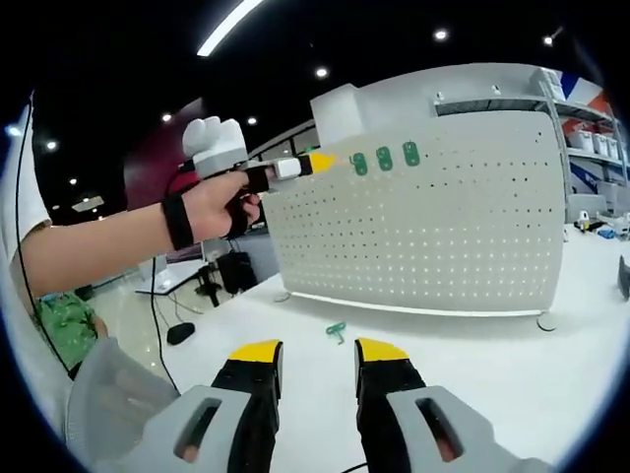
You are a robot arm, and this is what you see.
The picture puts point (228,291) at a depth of 280 centimetres.
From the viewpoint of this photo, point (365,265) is 44 centimetres away.
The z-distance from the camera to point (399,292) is 41 centimetres.
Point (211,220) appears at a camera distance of 20 centimetres.
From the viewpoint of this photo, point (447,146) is 27 centimetres away.
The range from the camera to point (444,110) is 161 centimetres.
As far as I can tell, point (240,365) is 7 centimetres from the camera.
